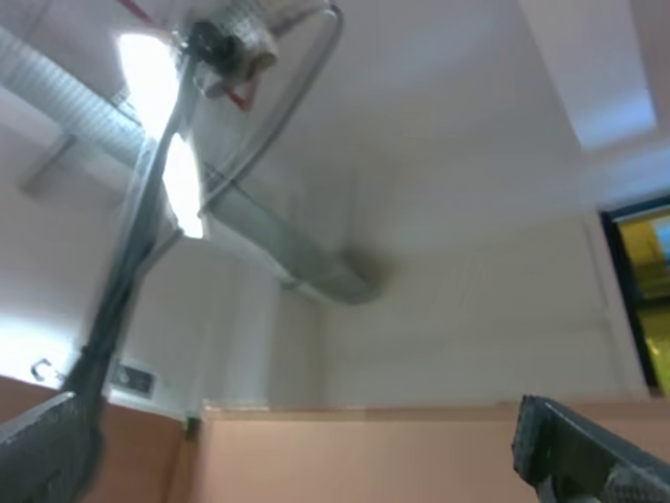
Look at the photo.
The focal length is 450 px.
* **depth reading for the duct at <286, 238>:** 2.7 meters
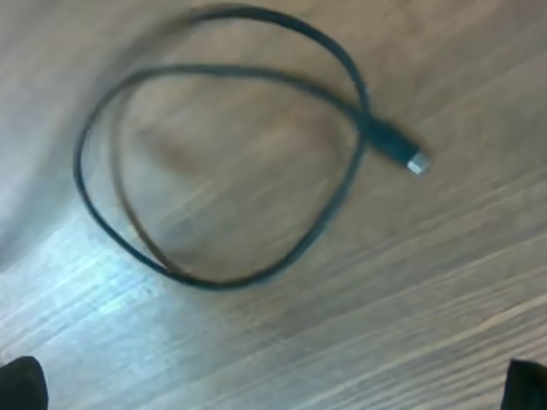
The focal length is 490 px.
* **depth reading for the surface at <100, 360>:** 0.3 meters
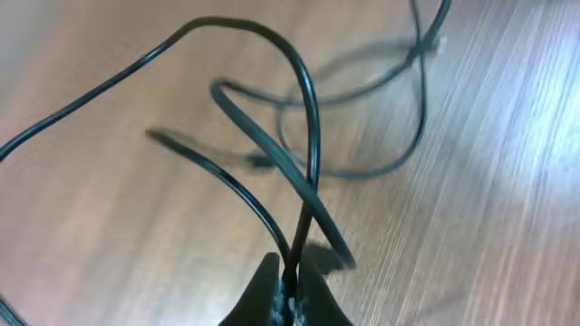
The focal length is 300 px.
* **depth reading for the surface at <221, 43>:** 0.3 meters
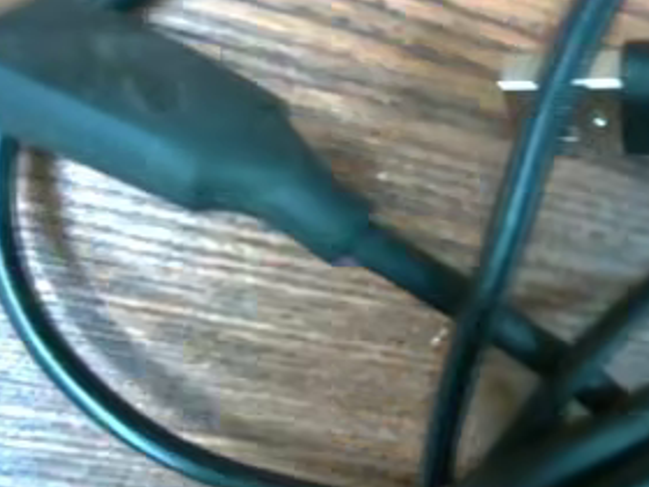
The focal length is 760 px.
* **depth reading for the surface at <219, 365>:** 0.1 meters
